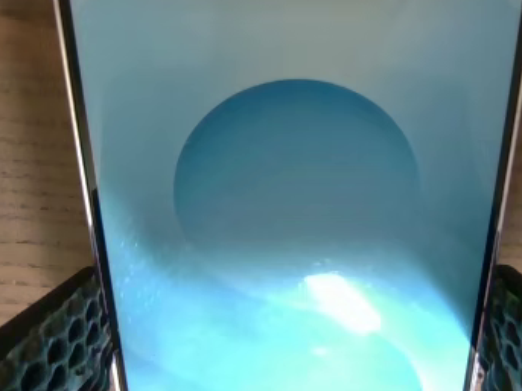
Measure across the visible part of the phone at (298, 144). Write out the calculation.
Physical size ≈ 7.3 cm
Opposite edges: (78, 144), (512, 144)
Apparent size = 512 − 78 = 434 px
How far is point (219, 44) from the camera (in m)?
0.08
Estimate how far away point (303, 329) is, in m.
0.09
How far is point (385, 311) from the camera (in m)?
0.09
